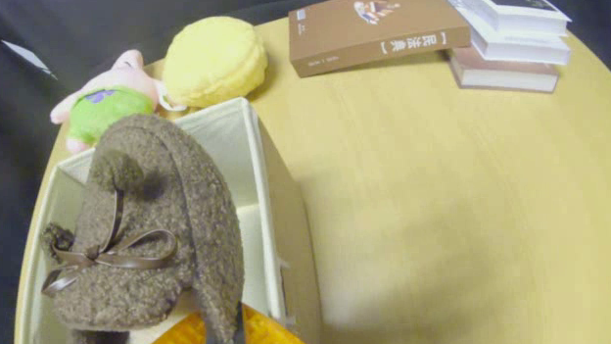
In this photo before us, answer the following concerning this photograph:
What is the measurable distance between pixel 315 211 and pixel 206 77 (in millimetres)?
248

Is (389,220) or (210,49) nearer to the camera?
(389,220)

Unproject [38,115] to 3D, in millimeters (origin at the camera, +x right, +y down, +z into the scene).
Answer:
(-711, -196, 643)

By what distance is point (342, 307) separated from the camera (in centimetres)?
29.2

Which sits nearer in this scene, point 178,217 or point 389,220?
point 178,217

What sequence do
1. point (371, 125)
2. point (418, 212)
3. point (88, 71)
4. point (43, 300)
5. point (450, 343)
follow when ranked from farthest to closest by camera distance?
point (88, 71)
point (371, 125)
point (418, 212)
point (450, 343)
point (43, 300)

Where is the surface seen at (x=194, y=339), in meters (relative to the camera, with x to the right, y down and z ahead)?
(-0.038, 0.073, 0.100)

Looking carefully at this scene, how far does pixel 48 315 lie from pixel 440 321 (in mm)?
352

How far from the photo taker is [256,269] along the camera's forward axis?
1.026 feet

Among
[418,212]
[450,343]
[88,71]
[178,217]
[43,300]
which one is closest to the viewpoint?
[178,217]

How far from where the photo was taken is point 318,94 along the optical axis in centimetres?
44.6

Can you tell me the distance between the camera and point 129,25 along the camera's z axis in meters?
0.663

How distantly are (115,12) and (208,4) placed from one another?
242 millimetres

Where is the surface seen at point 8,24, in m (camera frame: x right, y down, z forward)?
(-0.763, -0.497, 0.498)

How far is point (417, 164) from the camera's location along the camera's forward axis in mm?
360

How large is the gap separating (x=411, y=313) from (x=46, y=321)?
12.87 inches

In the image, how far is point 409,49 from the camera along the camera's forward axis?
0.414 m

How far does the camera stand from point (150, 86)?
0.478 m

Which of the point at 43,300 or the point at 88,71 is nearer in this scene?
the point at 43,300

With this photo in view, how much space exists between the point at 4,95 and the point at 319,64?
0.784 meters

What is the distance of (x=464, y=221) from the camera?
12.27 inches

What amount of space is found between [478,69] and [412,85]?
0.104 metres

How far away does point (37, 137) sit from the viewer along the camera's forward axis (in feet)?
2.066
